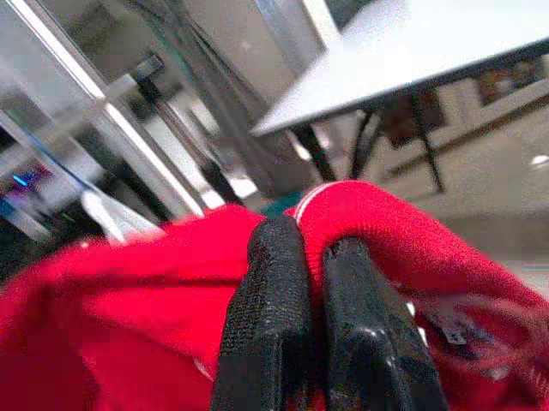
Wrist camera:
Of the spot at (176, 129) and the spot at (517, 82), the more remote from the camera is the spot at (517, 82).
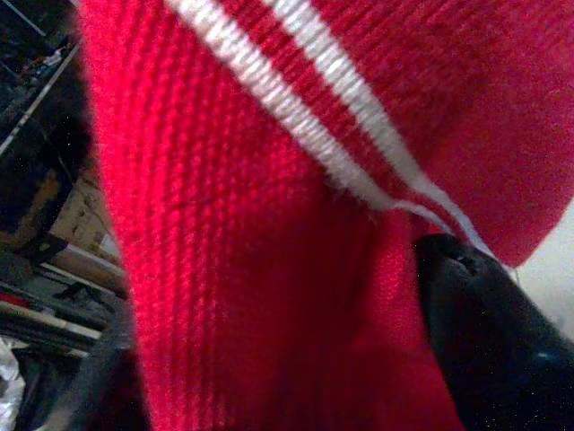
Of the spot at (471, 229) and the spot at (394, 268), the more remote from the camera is the spot at (471, 229).
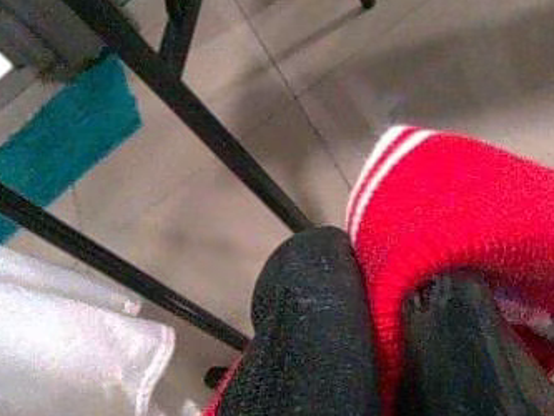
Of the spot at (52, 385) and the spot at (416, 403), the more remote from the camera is the spot at (52, 385).
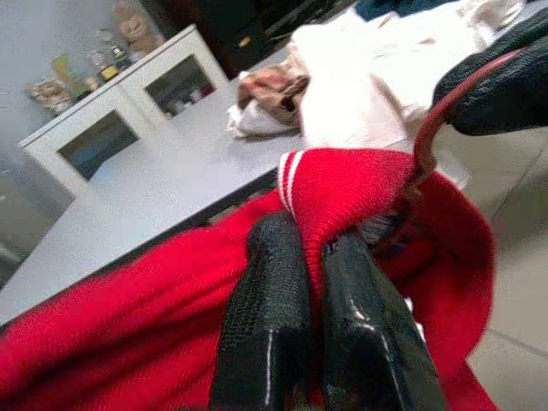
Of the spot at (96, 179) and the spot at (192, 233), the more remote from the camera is the spot at (96, 179).
